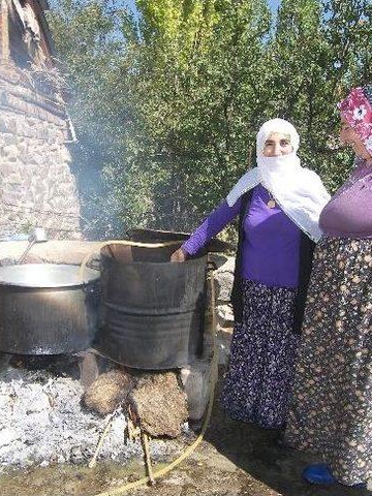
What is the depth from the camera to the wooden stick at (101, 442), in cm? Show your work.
Opposite edges: (113, 411), (90, 468)
Real span across the line of sight: about 38.3 cm
Span in the image = sqrt((113 - 90)^2 + (468 - 411)^2) = 61 px
Focal length: about 460 px
Distance = focal length * real span / span in the image = 460 * 38.3 / 61 = 288.8 cm
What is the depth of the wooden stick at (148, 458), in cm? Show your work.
Opposite edges: (144, 432), (151, 485)
Real span across the line of sight: about 32.9 cm
Span in the image = sqrt((151 - 144)^2 + (485 - 432)^2) = 53 px
Distance = focal length * real span / span in the image = 460 * 32.9 / 53 = 285.5 cm
